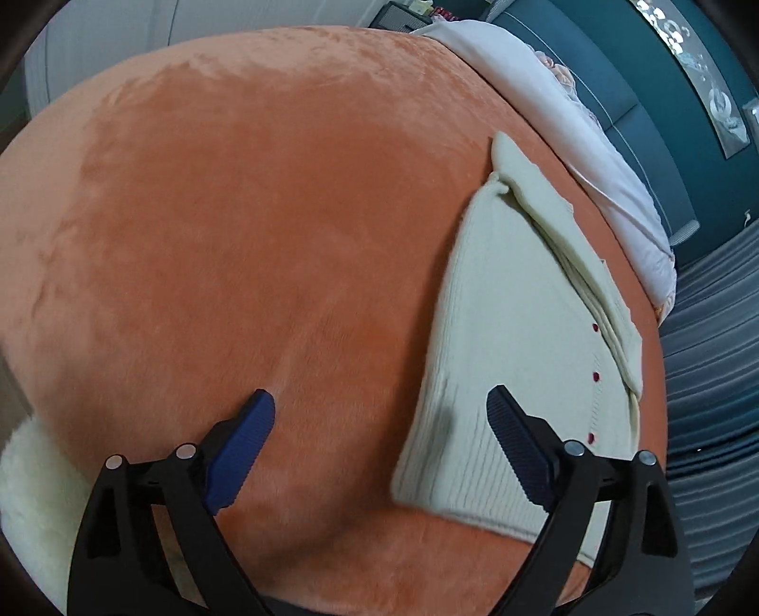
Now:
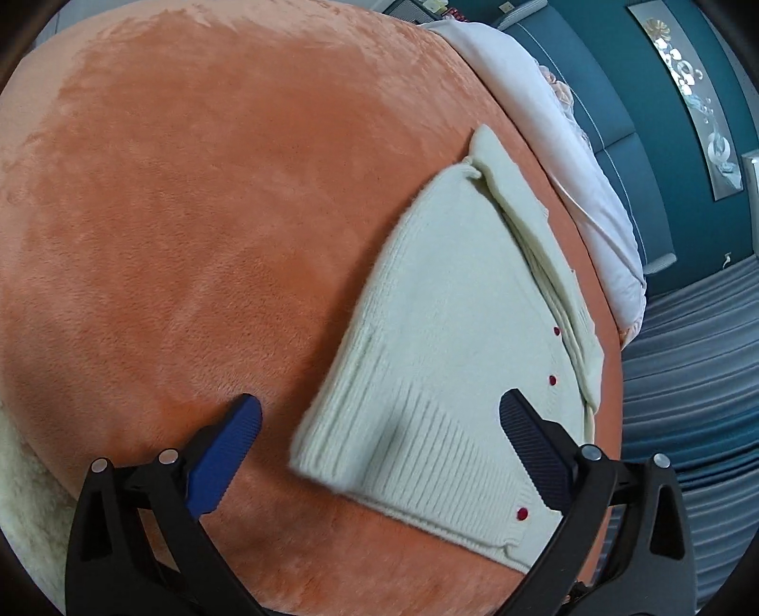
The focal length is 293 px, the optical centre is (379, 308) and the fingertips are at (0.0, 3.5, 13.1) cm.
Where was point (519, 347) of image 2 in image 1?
[562, 352]
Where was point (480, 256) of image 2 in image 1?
[520, 273]
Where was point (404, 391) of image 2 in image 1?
[474, 416]
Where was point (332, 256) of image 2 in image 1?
[397, 307]
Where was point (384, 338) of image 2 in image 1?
[456, 379]
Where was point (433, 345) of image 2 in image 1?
[491, 369]
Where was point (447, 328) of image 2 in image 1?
[500, 350]
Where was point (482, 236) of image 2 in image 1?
[518, 253]
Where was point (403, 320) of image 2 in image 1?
[468, 357]
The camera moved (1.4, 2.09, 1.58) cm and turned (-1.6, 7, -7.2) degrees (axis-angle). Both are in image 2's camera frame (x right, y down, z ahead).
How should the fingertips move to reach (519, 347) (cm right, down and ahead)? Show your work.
In image 1: (562, 352)
Lens distortion: too large to triangulate
Depth by eye ≈ 24.1 cm
Right of the camera ≈ 12.6 cm
Down from the camera ≈ 3.5 cm
From the fingertips = (right, down, depth) - fingertips = (12.6, 3.5, 24.1) - (0.0, 3.5, 13.1) = (12.6, 0.0, 11.0) cm
Between the fingers? no
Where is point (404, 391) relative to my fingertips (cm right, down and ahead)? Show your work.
In image 1: (474, 416)
Lens distortion: too large to triangulate
Depth by eye ≈ 14.1 cm
Right of the camera = (x - centre x) × depth / focal length = (404 - 379) × 14.1 / 293 = 1.2 cm
Down from the camera = (y - centre y) × depth / focal length = (391 - 308) × 14.1 / 293 = 4.0 cm
From the fingertips = (right, down, depth) - fingertips = (1.2, 4.0, 14.1) - (0.0, 3.5, 13.1) = (1.2, 0.5, 1.0) cm
Between the fingers? maybe
